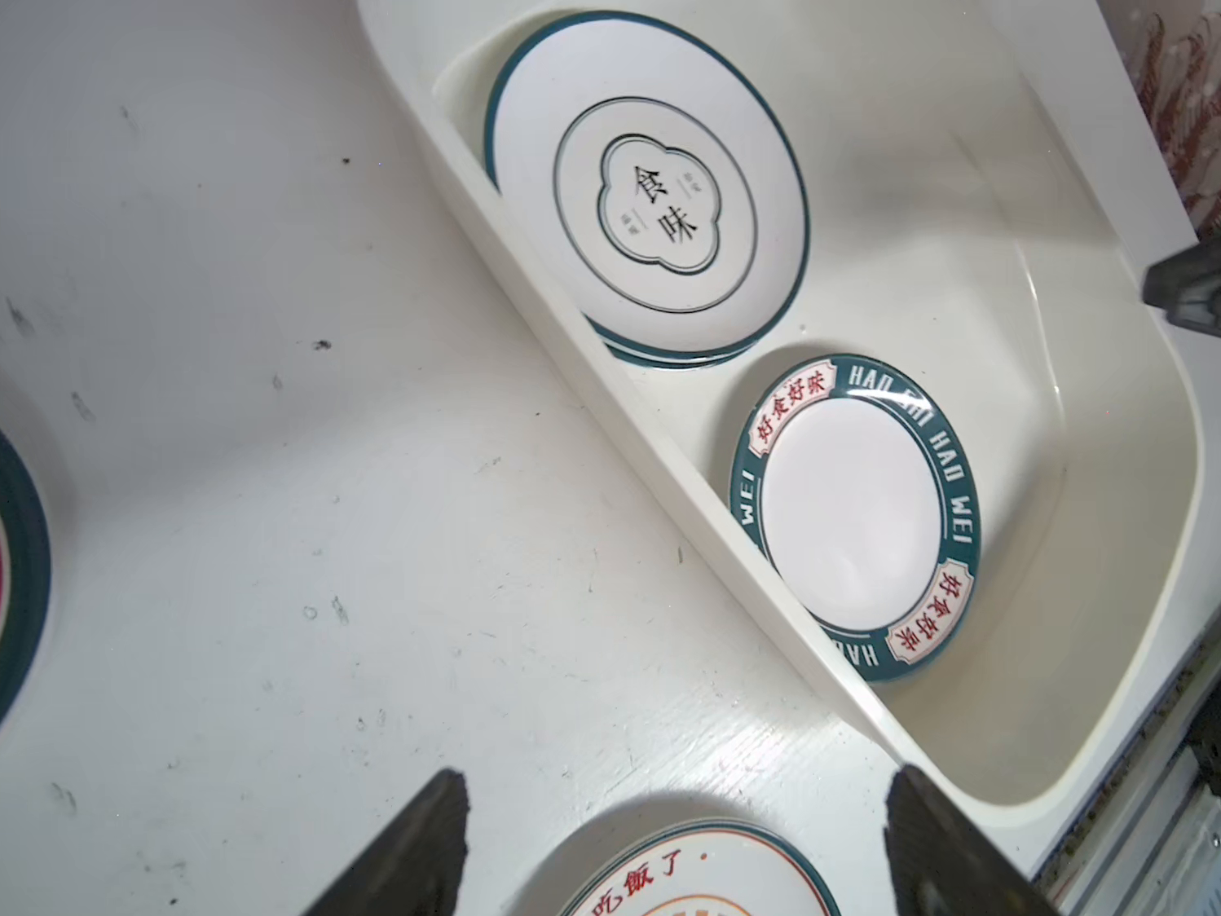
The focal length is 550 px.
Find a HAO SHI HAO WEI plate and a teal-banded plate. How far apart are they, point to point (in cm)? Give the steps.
HAO SHI HAO WEI plate: at (850, 491), depth ≈ 34.2 cm
Teal-banded plate: at (714, 901), depth ≈ 27.0 cm
Gap in the image plane ≈ 20.7 cm
Depth gap = 34.2 - 27.0 = 7.2 cm
Straight-line distance = √(gap in the image plane² + depth gap²) = √(20.7² + 7.2²) = 21.9 cm
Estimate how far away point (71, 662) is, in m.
0.20
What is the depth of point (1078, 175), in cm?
32.7
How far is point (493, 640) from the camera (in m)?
0.25
